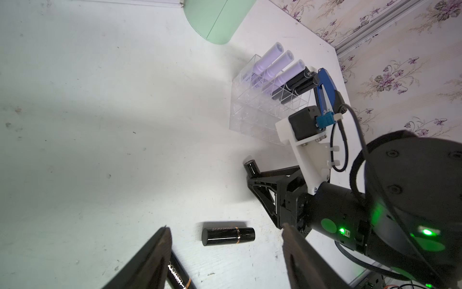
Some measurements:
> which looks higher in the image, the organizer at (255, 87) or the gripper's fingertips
The organizer at (255, 87).
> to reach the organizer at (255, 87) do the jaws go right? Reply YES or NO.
YES.
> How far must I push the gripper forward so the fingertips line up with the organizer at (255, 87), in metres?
0.235 metres.
